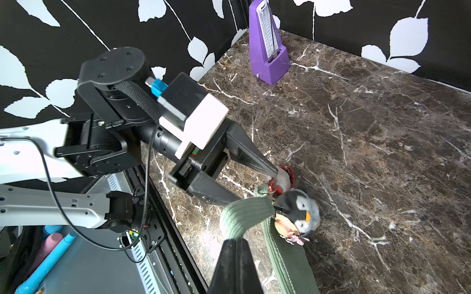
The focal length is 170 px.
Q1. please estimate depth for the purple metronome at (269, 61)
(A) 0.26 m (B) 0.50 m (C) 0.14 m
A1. (B)

